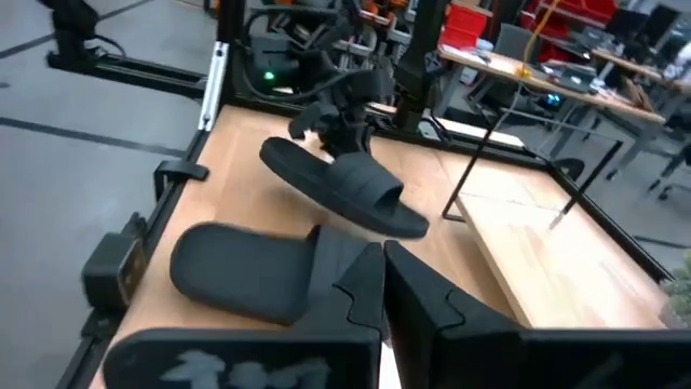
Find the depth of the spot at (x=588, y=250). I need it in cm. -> Around 49.3cm
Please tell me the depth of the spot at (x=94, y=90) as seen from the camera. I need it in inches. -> Around 85.6in
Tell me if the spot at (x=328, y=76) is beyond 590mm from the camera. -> No
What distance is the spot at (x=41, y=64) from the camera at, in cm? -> Around 225.0cm
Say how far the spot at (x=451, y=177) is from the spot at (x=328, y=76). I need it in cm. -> Around 32.8cm
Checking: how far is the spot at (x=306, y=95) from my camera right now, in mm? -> Around 440mm
